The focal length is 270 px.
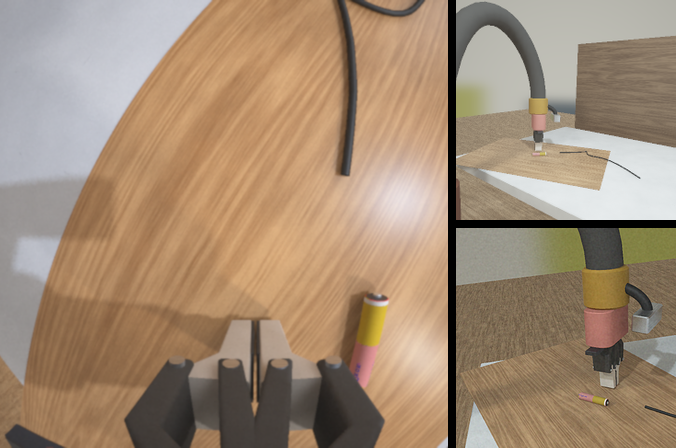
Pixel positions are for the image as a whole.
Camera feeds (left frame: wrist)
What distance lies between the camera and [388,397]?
0.334ft

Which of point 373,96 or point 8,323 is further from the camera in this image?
point 8,323

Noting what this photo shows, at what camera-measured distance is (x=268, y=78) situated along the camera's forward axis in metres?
0.095

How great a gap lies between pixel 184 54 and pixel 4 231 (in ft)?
0.418

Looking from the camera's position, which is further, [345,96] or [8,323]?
[8,323]

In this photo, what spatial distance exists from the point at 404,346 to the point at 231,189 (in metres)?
0.111

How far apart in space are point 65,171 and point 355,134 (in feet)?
0.410

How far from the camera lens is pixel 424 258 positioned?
0.095 metres

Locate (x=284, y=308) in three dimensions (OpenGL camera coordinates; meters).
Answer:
(0.024, -0.034, -0.102)

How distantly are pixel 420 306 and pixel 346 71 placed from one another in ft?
0.367

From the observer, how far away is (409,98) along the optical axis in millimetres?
90

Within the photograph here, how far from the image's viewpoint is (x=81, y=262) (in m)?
0.107

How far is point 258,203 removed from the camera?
0.325 feet

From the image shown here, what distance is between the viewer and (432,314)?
0.317 feet

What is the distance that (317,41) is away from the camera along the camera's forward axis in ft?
0.300

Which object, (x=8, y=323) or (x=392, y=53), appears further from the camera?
(x=8, y=323)

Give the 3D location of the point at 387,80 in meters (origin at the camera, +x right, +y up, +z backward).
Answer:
(0.071, 0.064, -0.090)
